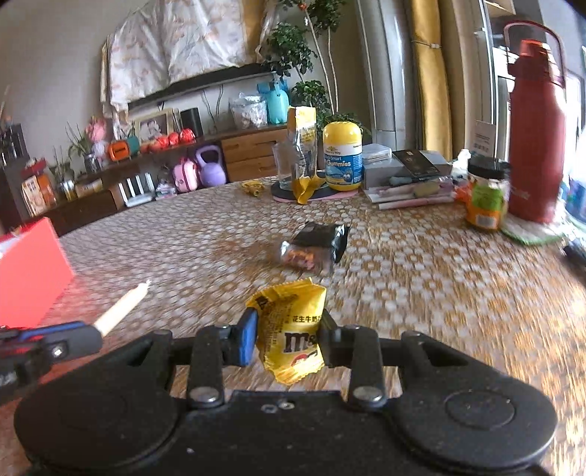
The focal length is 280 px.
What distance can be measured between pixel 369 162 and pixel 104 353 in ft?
1.445

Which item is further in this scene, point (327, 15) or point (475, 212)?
point (327, 15)

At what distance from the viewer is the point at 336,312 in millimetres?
219

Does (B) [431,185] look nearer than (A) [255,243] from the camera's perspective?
No

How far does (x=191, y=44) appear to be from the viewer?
1288 mm

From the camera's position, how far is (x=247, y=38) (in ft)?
4.428

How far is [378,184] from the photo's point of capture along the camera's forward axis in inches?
16.76

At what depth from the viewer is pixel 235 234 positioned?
1.199 ft

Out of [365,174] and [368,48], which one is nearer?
[365,174]

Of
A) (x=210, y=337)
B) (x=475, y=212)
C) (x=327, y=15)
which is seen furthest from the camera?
(x=327, y=15)

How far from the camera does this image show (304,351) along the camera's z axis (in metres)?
0.121

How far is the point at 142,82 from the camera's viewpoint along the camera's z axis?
1.436 meters

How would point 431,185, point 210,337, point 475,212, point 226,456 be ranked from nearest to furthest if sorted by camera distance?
point 226,456
point 210,337
point 475,212
point 431,185

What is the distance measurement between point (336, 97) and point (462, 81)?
73.7cm

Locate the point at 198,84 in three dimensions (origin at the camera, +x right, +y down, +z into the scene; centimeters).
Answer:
(-59.2, -97.4, 149.5)

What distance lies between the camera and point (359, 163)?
414mm

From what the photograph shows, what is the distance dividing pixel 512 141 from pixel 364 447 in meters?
0.421

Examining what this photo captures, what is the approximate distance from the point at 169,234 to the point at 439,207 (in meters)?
0.404

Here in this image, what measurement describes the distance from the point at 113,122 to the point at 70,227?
85.3cm

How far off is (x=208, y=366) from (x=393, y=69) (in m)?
1.568

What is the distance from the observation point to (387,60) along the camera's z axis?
3.909 ft

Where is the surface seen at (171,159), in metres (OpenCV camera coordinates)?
(-0.781, -0.514, 1.634)

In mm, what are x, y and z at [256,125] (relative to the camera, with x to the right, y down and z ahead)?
(-202, -635, 1466)
